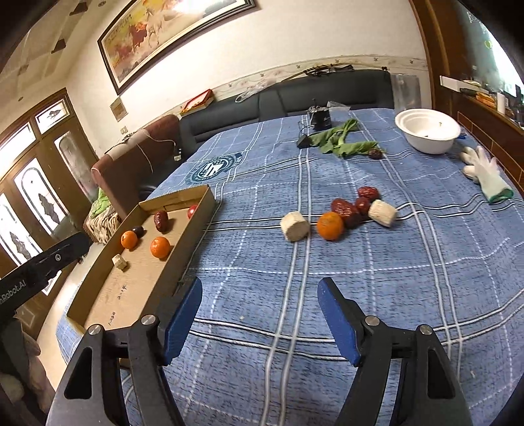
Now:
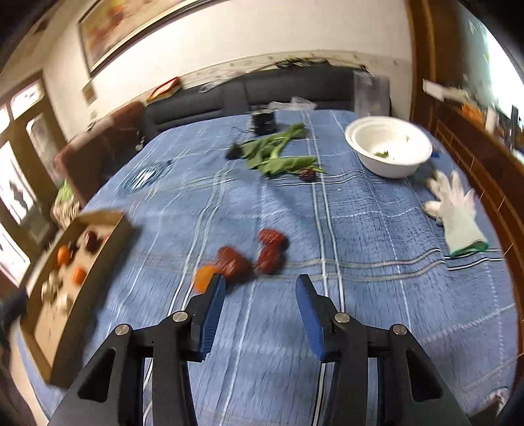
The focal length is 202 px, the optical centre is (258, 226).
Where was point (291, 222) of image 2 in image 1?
[379, 182]
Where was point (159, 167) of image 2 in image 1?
[229, 159]
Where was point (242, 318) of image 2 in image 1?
[366, 249]
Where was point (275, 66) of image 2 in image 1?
[304, 74]
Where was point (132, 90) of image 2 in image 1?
[163, 105]
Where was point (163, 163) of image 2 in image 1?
[231, 155]
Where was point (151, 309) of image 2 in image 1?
[270, 261]
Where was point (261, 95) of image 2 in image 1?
[295, 102]
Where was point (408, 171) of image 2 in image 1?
[447, 147]
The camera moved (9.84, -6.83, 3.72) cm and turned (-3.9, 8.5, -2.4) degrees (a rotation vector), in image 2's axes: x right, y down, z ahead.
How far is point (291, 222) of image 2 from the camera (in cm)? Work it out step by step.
In image 1: (379, 182)
Lens distortion: too large to triangulate
Depth by eye ≈ 22.6 cm
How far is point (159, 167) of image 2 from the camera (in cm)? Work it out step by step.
In image 1: (229, 159)
Lens distortion: too large to triangulate
Depth by eye ≈ 43.0 cm
